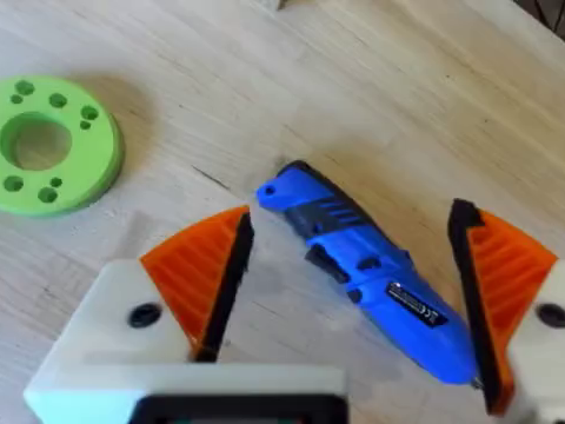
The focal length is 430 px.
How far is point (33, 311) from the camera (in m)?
0.269
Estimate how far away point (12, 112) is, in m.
0.273
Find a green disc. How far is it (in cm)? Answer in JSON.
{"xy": [39, 145], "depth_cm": 28.8}
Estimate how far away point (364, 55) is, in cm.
38.7
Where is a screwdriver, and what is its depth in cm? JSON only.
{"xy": [364, 283], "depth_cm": 30.0}
